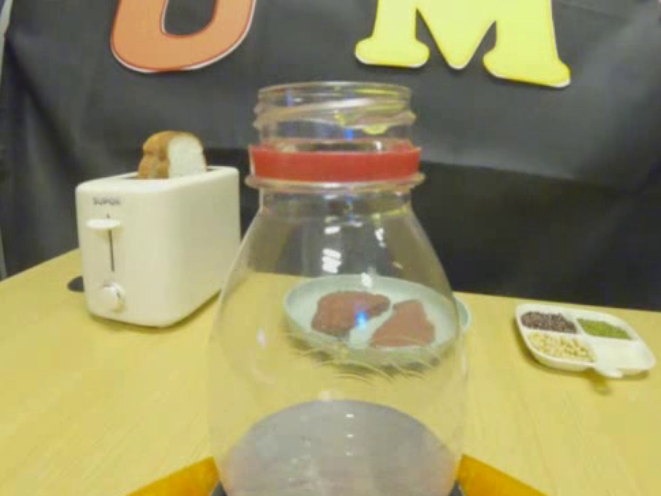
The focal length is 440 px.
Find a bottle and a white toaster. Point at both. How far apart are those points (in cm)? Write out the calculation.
Bottle: pixel (337, 350), depth ≈ 8.4 cm
White toaster: pixel (161, 225), depth ≈ 39.2 cm
Offset across the image ≈ 18.0 cm
Depth offset = 39.2 - 8.4 = 30.8 cm
Distance = √(offset across the image² + depth offset²) = √(18.0² + 30.8²) = 35.7 cm
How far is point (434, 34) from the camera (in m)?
0.569
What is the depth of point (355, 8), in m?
0.568
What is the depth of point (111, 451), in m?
0.241
